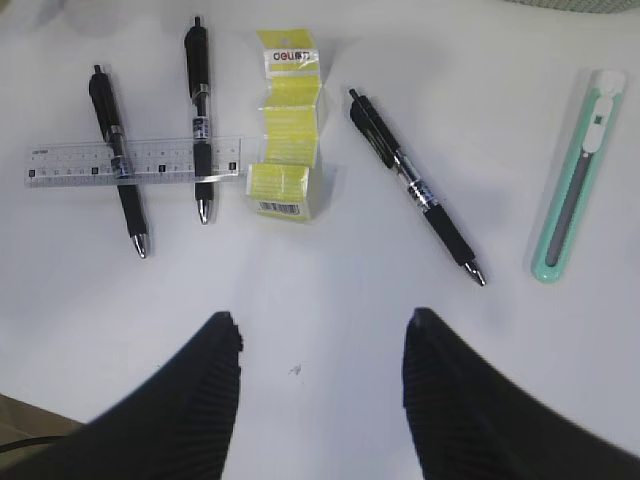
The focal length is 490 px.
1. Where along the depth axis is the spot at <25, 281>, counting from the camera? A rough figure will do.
36cm
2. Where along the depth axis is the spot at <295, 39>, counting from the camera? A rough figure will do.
31cm
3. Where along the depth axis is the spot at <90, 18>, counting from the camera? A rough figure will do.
37cm
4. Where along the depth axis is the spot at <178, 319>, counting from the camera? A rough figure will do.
33cm
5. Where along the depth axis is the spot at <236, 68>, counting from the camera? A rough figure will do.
34cm
